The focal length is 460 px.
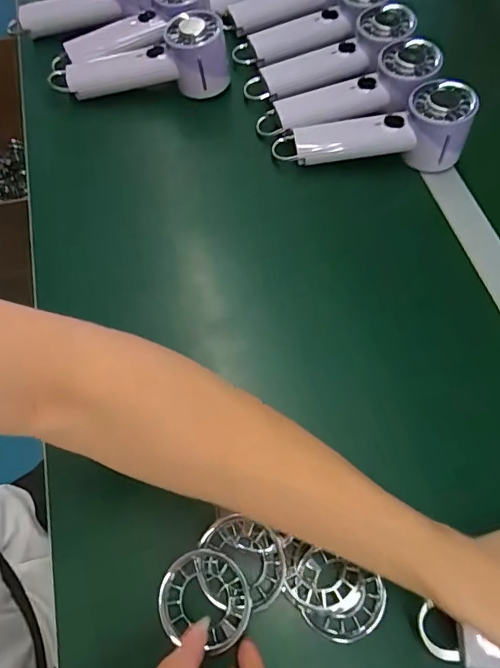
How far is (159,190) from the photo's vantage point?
21.43 inches

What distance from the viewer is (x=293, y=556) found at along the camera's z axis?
0.307 m

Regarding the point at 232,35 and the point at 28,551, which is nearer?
the point at 28,551

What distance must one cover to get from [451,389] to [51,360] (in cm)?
49.3

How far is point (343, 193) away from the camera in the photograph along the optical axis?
20.32 inches

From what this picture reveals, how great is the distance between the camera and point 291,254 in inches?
22.52

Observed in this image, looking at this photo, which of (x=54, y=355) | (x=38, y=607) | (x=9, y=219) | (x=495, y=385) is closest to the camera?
(x=54, y=355)

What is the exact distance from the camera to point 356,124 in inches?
18.70

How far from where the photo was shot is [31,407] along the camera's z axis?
219 millimetres

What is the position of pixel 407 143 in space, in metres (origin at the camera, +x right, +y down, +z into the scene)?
(0.161, -0.193, 0.465)

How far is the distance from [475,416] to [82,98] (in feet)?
1.937

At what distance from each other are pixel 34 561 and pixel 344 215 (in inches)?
18.39

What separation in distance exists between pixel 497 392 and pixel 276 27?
515mm

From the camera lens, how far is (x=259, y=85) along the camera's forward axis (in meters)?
0.524

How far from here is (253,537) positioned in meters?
0.306

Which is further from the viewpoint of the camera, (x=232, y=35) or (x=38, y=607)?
(x=232, y=35)

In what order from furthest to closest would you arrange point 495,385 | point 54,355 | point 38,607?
point 495,385
point 38,607
point 54,355

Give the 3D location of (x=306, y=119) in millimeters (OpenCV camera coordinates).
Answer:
(60, -228, 488)

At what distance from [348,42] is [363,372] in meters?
0.398

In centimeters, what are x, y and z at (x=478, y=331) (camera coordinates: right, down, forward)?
(27.1, -0.3, 54.1)

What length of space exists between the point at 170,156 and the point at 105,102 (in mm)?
94

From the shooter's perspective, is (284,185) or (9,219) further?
(9,219)

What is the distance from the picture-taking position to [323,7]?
0.571 meters
